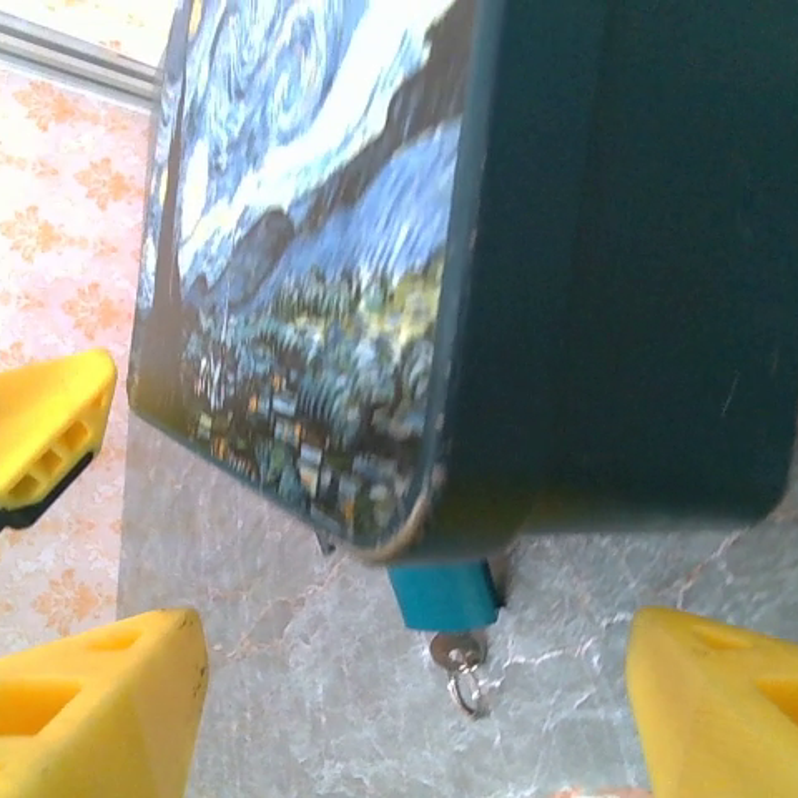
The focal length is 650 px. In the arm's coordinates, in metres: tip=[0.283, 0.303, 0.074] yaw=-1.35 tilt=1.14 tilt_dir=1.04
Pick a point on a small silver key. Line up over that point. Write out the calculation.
Small silver key: pixel (456, 647)
Where the gripper would land: (673, 611)
Offset right in the image: about -0.069 m
Offset up in the image: about -0.015 m
Image right, in the arm's axes = (cos(yaw), sin(yaw)) = (cos(-1.35), sin(-1.35)) = (0.219, -0.976)
Image up, in the arm's axes = (-sin(yaw), cos(yaw)) = (0.976, 0.219)
Move = offset right * image right + offset up * image up = -0.069 * (0.219, -0.976) + (-0.015) * (0.976, 0.219) = (-0.030, 0.064) m
Target = tip + move = (0.283, 0.303) + (-0.030, 0.064) = (0.253, 0.367) m
Distance to move = sqrt((-0.030)^2 + 0.064^2) = 0.071 m
Lined up before the move (within 0.02 m)? 0.071 >= 0.02, so no
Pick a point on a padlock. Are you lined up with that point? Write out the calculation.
Padlock: pixel (438, 591)
Where the gripper would land: (673, 611)
Offset right in the image: about -0.052 m
Offset up in the image: about 0.001 m
Image right, in the arm's axes = (cos(yaw), sin(yaw)) = (cos(-1.35), sin(-1.35)) = (0.219, -0.976)
Image up, in the arm's axes = (-sin(yaw), cos(yaw)) = (0.976, 0.219)
Move = offset right * image right + offset up * image up = -0.052 * (0.219, -0.976) + 0.001 * (0.976, 0.219) = (-0.010, 0.051) m
Target = tip + move = (0.283, 0.303) + (-0.010, 0.051) = (0.273, 0.354) m
Distance to move = sqrt((-0.010)^2 + 0.051^2) = 0.052 m
Lined up (within 0.02 m)? 0.052 >= 0.02, so no
